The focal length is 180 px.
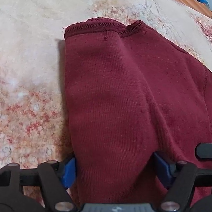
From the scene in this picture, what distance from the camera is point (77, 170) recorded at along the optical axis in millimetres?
123

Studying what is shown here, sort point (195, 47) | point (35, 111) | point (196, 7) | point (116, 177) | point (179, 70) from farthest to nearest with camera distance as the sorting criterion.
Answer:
point (196, 7) → point (195, 47) → point (179, 70) → point (35, 111) → point (116, 177)

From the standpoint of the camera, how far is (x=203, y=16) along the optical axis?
1.623 feet

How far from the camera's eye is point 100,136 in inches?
4.88

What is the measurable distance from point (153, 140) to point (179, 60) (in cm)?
11.4

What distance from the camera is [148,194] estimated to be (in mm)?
120

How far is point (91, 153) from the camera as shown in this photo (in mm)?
122

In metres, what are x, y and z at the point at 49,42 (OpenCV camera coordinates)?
(-0.054, -0.059, 0.157)

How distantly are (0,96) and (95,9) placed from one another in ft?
0.522

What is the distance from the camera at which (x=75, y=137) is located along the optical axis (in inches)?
5.13

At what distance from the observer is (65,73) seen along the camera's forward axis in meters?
0.151

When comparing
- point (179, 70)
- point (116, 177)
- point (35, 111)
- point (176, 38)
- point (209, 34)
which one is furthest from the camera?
point (209, 34)

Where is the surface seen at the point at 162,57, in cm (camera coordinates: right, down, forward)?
(5.9, -5.1, 18.1)

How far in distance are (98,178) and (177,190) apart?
6.3 cm

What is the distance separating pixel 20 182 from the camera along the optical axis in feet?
0.251

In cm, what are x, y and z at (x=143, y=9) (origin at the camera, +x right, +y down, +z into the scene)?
(6.0, -16.2, 26.7)

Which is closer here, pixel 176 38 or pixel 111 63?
pixel 111 63

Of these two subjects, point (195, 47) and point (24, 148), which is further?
point (195, 47)

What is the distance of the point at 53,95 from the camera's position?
148mm

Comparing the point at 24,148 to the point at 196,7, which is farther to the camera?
the point at 196,7

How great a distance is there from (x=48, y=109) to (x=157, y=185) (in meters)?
0.105

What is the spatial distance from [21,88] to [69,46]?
0.054m

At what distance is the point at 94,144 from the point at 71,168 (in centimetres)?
2.4
